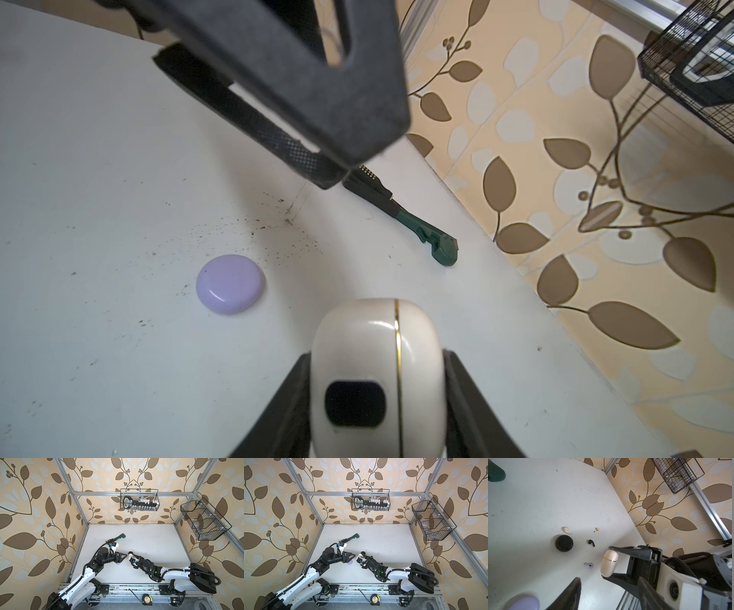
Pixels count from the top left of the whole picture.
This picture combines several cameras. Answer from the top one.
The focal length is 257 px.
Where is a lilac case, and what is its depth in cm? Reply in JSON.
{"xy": [230, 283], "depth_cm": 21.0}
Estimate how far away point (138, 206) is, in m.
0.231
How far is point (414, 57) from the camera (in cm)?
70.5
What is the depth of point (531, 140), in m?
0.537
